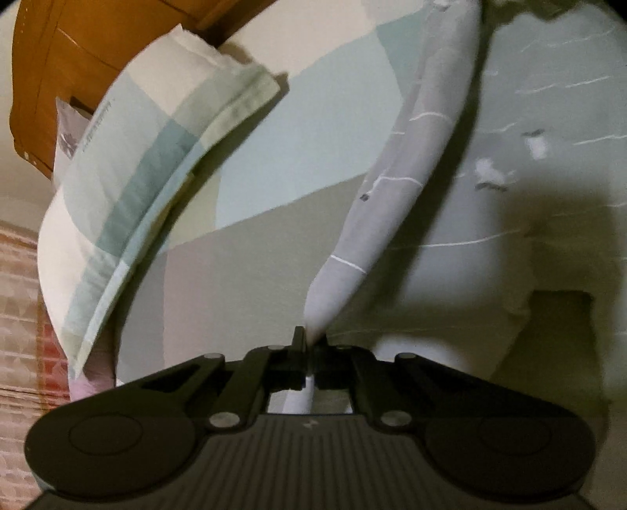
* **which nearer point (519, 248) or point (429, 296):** point (519, 248)
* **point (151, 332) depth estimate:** 0.406 meters
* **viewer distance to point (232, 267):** 0.295 meters
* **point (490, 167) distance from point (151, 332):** 0.477 meters
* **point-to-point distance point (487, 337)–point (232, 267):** 0.242 meters
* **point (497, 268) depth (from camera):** 0.142 meters
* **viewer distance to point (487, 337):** 0.139 meters
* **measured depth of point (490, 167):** 0.151 meters
